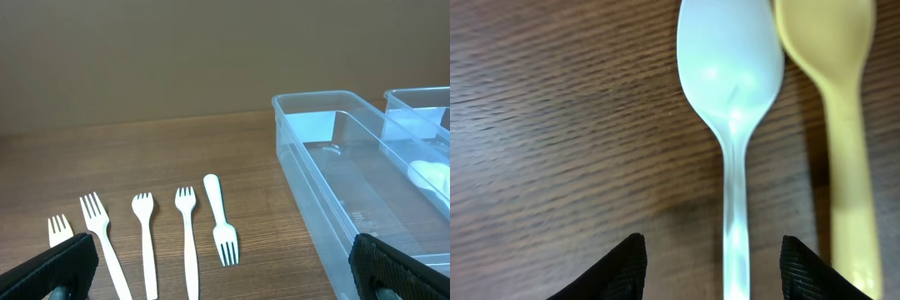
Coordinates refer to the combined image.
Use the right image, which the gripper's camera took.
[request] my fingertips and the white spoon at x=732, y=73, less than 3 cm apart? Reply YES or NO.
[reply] NO
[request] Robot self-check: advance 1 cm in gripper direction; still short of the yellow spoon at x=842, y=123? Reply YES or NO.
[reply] YES
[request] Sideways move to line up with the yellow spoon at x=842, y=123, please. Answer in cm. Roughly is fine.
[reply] Roughly 5 cm to the right for the yellow spoon at x=842, y=123.
